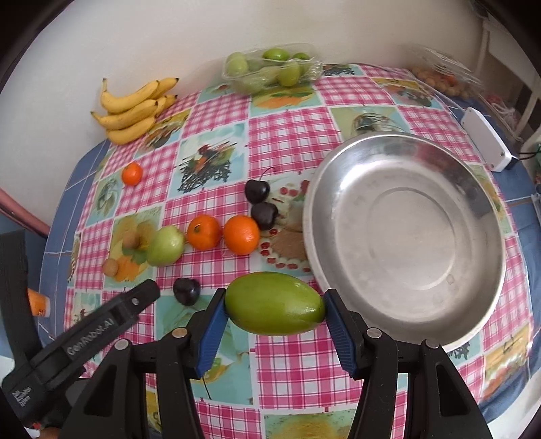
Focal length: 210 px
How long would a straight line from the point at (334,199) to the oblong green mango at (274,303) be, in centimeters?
13.9 cm
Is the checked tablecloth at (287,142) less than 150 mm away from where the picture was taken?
nope
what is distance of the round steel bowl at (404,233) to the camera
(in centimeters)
18.2 cm
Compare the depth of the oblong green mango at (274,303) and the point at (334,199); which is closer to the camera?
the oblong green mango at (274,303)
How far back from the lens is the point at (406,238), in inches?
7.1 in
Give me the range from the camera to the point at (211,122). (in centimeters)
30.0 cm
